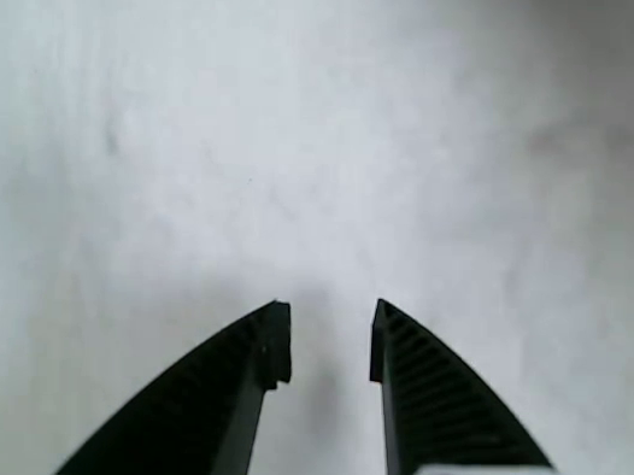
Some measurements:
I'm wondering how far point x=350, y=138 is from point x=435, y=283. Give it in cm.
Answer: 4.9 centimetres
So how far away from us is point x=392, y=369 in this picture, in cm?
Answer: 10.7 centimetres
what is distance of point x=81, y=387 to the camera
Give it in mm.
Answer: 159 millimetres
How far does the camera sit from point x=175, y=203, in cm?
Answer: 16.6 centimetres
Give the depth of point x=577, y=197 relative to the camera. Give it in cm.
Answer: 14.6 centimetres
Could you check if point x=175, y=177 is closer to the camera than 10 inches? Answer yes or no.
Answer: Yes
